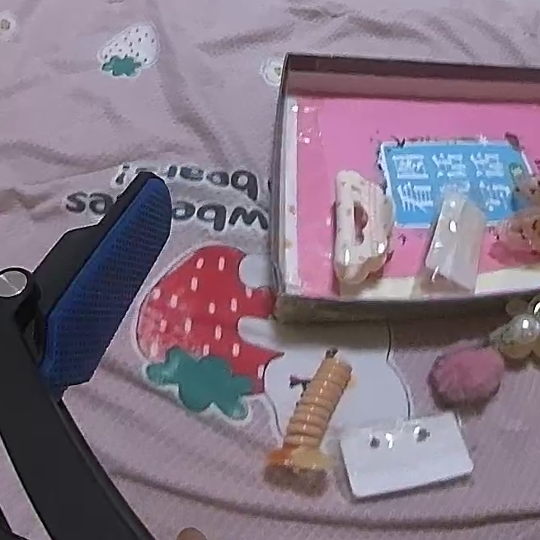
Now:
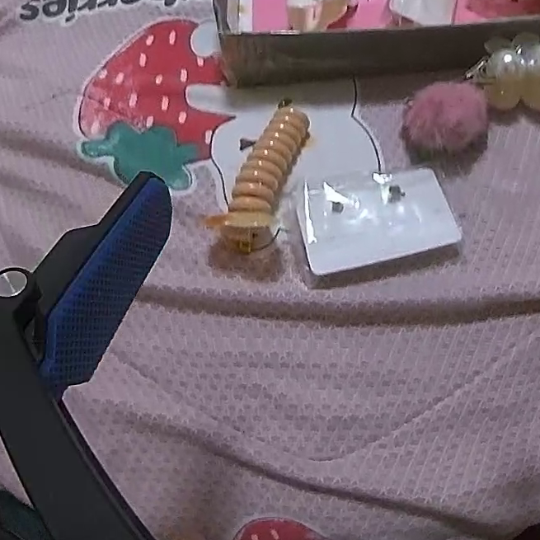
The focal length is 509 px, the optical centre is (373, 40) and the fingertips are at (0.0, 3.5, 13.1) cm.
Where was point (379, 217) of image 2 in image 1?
[408, 453]
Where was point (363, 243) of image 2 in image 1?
[395, 473]
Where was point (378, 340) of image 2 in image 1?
out of view
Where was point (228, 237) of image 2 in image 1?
[283, 464]
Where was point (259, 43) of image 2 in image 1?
[311, 302]
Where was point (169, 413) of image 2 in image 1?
out of view
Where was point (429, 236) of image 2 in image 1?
[448, 468]
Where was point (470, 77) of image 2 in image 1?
[492, 340]
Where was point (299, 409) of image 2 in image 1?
out of view
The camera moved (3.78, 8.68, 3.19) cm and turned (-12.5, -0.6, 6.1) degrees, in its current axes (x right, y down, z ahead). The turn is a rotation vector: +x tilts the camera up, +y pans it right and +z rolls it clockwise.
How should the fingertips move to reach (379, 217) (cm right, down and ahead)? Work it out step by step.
In image 1: (408, 453)
Lens distortion: too large to triangulate
Depth by eye ~ 20.5 cm
Right of the camera ~ 0.2 cm
Down from the camera ~ 7.5 cm
Offset = (right, down, depth) - fingertips = (0.2, 7.5, 20.5) - (0.0, 3.5, 13.1) = (0.2, 4.0, 7.4) cm
Between the fingers? no
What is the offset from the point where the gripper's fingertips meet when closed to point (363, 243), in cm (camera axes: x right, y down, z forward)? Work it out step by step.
In image 1: (395, 473)
Lens distortion: too large to triangulate
Depth by eye ~ 19.6 cm
Right of the camera ~ -0.4 cm
Down from the camera ~ 8.3 cm
Offset = (right, down, depth) - fingertips = (-0.4, 8.3, 19.6) - (0.0, 3.5, 13.1) = (-0.4, 4.8, 6.5) cm
Between the fingers? no
